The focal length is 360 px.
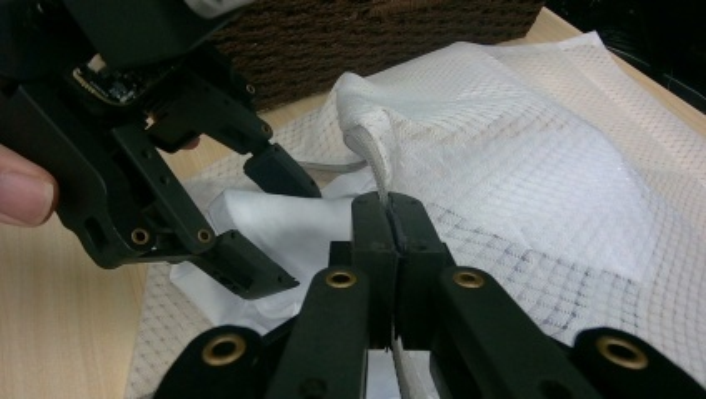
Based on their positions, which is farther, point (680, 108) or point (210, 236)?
point (680, 108)

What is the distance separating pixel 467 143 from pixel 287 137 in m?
0.14

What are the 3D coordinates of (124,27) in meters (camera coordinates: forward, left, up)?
(0.094, 0.060, 0.045)

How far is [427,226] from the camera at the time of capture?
0.289 feet

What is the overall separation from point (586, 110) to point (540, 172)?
0.12 m

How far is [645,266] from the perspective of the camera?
23.8cm

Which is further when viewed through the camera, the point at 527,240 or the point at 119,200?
the point at 527,240

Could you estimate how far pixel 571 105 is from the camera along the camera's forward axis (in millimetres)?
342

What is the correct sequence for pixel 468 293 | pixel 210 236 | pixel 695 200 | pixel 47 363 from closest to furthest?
1. pixel 468 293
2. pixel 210 236
3. pixel 47 363
4. pixel 695 200

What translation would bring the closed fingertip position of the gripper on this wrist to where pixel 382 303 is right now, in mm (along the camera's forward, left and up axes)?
(-33, 2, -16)

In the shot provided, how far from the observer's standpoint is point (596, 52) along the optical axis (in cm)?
38.2

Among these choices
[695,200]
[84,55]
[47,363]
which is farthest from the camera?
[695,200]

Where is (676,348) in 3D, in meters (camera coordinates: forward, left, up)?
(0.211, -0.190, -0.088)

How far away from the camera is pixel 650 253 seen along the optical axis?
0.25m

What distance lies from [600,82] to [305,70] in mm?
298

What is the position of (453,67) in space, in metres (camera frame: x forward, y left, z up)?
(0.322, -0.090, 0.118)

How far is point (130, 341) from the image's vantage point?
20.1cm

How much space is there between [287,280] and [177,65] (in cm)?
9.7

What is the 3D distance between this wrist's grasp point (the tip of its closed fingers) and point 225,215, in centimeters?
8.2

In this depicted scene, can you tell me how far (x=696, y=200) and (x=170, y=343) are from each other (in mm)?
389

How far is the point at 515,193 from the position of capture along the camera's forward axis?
10.43 inches

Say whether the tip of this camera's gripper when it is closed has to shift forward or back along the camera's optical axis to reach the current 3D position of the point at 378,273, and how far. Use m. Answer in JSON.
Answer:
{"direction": "back", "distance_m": 0.034}

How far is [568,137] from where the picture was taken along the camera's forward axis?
29.0cm

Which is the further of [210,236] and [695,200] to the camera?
[695,200]

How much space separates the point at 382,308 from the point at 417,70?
279 mm

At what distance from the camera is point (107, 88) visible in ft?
0.36

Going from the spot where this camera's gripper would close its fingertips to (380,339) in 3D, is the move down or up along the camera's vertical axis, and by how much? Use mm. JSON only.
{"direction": "down", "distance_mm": 25}
